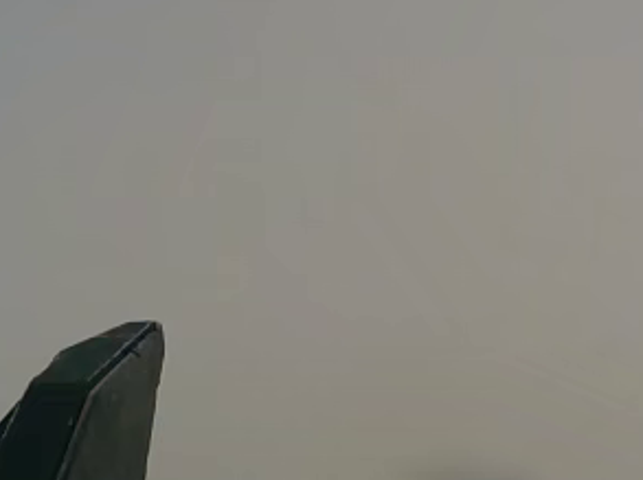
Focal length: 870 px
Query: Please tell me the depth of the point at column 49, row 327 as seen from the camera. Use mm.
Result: The point at column 49, row 327 has a depth from the camera of 188 mm.
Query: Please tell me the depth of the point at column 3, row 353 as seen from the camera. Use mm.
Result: The point at column 3, row 353 has a depth from the camera of 182 mm.
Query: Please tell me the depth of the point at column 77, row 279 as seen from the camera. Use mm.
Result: The point at column 77, row 279 has a depth from the camera of 202 mm.
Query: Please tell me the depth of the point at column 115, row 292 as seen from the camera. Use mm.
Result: The point at column 115, row 292 has a depth from the camera of 197 mm.
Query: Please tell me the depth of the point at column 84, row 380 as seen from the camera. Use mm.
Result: The point at column 84, row 380 has a depth from the camera of 100 mm.
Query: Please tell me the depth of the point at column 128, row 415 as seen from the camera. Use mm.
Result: The point at column 128, row 415 has a depth from the camera of 108 mm.
